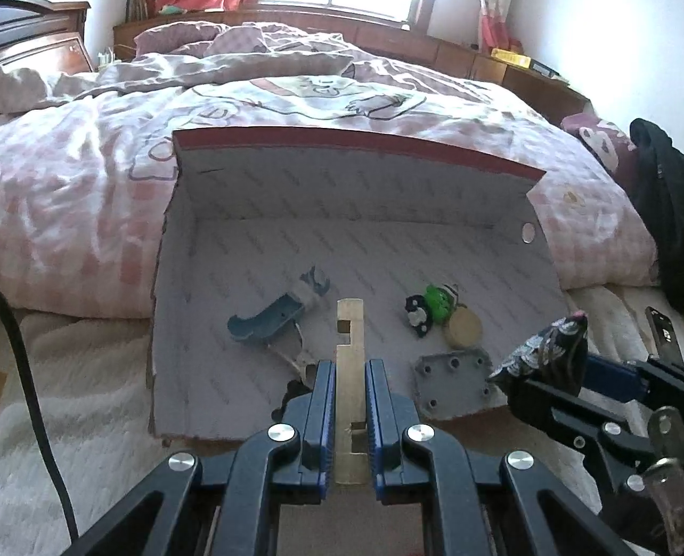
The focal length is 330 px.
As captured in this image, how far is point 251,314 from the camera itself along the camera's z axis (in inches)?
8.35

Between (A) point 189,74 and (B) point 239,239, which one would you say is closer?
(B) point 239,239

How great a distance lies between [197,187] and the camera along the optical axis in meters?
0.204

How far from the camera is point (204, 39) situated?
79.7cm

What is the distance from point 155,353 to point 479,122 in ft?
1.416

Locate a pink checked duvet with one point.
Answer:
(48, 183)

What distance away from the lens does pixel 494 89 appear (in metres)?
1.148

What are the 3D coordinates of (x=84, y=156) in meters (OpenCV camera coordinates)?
(-0.256, -0.122, 0.233)

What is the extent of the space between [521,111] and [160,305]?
1.340m

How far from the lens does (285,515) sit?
0.145 m

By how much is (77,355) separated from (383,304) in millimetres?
245

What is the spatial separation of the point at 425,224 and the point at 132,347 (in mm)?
262

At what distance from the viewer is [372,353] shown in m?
0.216

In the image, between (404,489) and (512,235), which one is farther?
(512,235)

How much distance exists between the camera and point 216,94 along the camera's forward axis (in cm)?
32.4

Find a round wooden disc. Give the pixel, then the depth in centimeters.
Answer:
[464,332], 22.6 centimeters

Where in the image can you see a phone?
(664, 338)

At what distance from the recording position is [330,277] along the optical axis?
0.237m

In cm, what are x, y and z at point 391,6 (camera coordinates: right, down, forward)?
(40.0, -226.4, 200.1)

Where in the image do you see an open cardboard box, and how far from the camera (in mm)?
(341, 140), 190 mm

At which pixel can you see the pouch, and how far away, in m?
(549, 348), 0.113 m

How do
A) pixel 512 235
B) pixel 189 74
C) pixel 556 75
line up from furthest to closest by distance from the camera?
pixel 556 75 → pixel 189 74 → pixel 512 235
